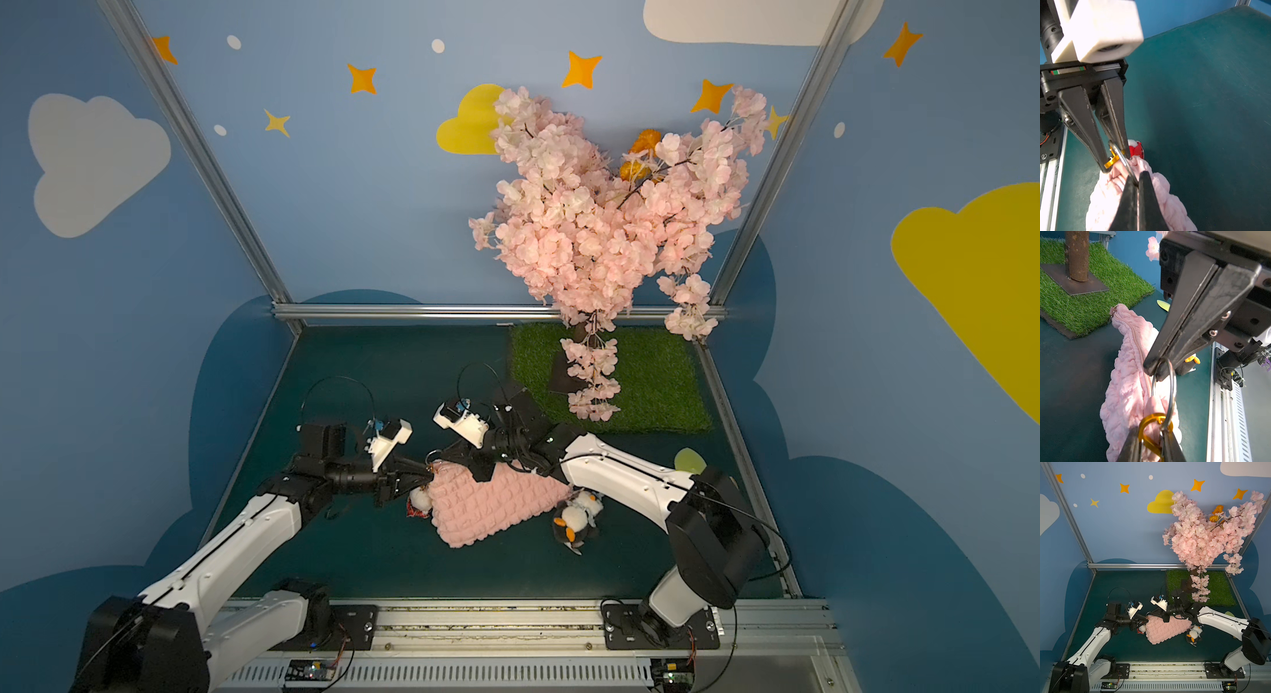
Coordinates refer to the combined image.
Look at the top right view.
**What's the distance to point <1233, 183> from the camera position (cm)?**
Around 25.8 cm

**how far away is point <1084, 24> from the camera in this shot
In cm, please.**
Around 6.2 cm

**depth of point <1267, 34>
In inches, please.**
Around 18.1 in

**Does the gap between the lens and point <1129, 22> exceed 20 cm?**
No

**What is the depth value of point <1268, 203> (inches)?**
Around 9.6 in

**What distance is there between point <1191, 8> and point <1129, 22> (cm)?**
Around 58.1 cm

